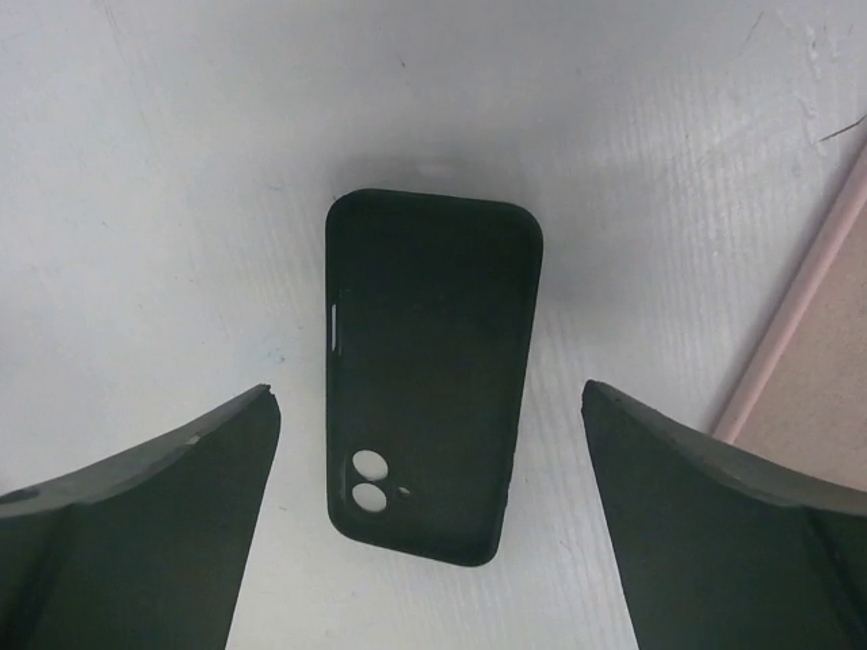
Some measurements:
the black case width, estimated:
7.9cm.
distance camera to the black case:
19.1cm.
